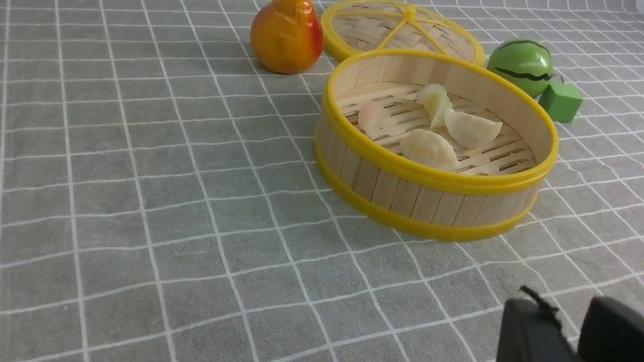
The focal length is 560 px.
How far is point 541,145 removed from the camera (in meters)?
0.523

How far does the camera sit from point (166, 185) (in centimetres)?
47.1

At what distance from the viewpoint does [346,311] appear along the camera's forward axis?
40.3 cm

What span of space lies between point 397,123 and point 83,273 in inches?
12.19

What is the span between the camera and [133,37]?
2.152 feet

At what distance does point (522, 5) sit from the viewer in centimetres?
103.3

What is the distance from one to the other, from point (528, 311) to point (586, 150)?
625 millimetres

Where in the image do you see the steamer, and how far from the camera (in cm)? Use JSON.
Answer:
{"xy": [440, 182], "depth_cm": 44.3}

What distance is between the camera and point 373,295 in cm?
42.1

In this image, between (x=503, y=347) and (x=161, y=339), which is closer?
(x=503, y=347)

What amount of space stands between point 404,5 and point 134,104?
16.70 inches

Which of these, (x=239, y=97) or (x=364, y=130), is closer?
(x=364, y=130)

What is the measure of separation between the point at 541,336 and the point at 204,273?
339 mm

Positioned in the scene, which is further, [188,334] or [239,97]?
[239,97]

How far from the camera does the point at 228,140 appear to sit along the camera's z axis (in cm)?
53.6

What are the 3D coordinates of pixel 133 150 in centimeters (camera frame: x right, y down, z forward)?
(-16.3, -2.7, 49.8)

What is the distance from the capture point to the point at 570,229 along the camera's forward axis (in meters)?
0.532

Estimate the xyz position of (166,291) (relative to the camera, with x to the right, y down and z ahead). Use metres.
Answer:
(-0.105, 0.075, 0.385)
